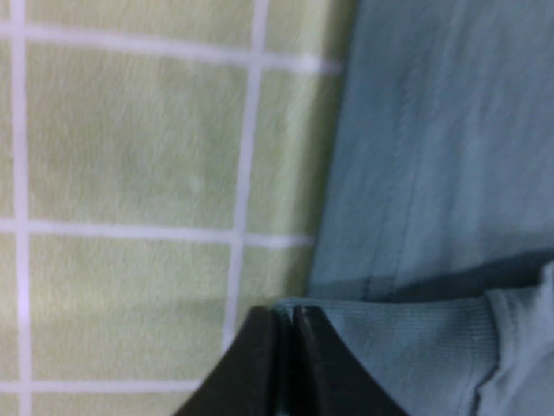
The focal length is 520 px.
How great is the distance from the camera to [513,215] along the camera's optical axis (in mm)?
133

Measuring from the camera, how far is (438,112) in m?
0.122

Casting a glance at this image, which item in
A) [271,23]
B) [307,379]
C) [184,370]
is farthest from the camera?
[184,370]

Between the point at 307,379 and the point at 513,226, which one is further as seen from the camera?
the point at 513,226

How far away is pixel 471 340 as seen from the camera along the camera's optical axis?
5.32 inches

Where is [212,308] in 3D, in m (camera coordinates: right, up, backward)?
(-0.016, -0.025, -0.127)

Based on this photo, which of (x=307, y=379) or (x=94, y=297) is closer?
(x=307, y=379)

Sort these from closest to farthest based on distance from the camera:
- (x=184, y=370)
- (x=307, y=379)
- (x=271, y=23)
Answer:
(x=307, y=379)
(x=271, y=23)
(x=184, y=370)

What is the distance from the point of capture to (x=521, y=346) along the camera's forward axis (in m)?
0.137

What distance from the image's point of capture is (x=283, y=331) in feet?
0.369

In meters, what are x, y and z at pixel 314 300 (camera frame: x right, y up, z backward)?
(0.009, -0.023, -0.129)

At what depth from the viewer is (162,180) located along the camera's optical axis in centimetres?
11.7

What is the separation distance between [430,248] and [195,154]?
63 millimetres

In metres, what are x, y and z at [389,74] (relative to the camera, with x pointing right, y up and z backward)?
(0.025, 0.030, -0.118)

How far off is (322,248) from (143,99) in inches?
2.11

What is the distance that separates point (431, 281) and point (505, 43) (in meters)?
0.060

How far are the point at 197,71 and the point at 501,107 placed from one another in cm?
7.2

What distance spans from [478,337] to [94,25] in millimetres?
117

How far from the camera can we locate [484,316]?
135mm

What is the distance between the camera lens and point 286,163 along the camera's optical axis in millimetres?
120

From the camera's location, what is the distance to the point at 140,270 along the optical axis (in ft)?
0.401
